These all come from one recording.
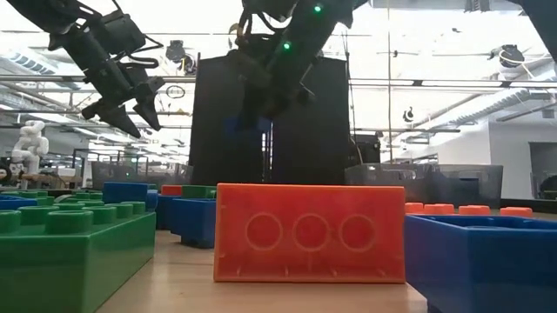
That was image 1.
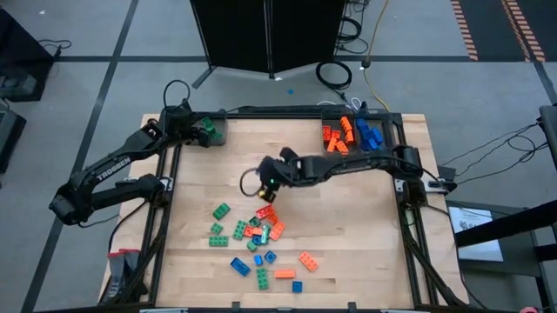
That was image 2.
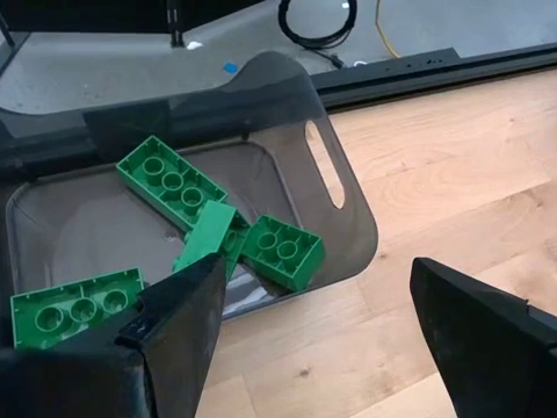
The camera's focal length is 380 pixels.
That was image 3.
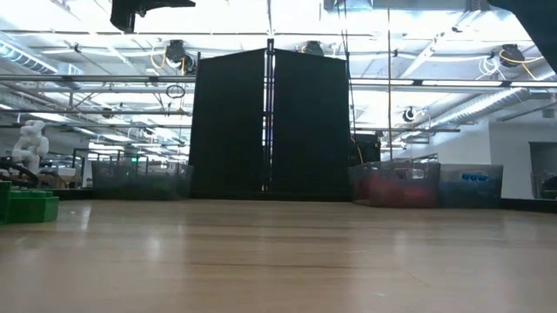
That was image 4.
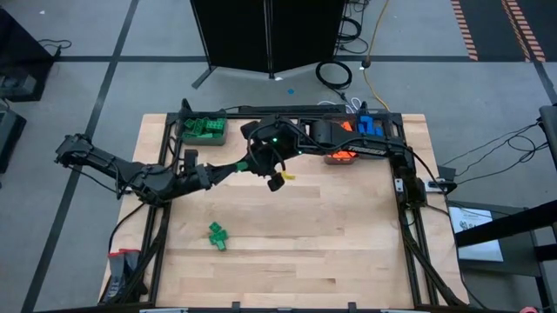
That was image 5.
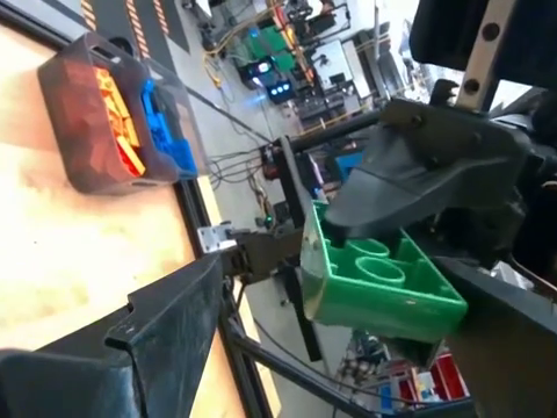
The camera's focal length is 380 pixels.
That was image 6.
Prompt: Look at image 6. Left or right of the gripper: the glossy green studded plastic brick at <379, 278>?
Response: Right

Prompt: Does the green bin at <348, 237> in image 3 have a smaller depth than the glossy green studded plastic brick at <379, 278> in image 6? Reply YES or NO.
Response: NO

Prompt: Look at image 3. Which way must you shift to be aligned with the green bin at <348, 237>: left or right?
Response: Right

